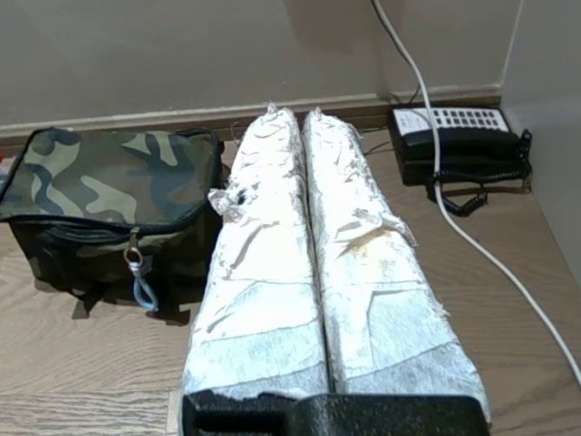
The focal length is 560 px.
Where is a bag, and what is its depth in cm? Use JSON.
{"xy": [105, 211], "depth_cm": 78.2}
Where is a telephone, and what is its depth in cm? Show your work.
Location: (486, 153)
Opposite edges: (397, 159), (529, 164)
Apparent size = √((529 - 397)² + (164 - 159)²) = 132 px
Real size ≈ 21.9 cm
Depth = focal length × real size / apparent size = 560 × 21.9 / 132 = 92.9 cm
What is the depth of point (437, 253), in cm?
88.1
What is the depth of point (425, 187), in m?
0.97
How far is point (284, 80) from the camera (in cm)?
102.8
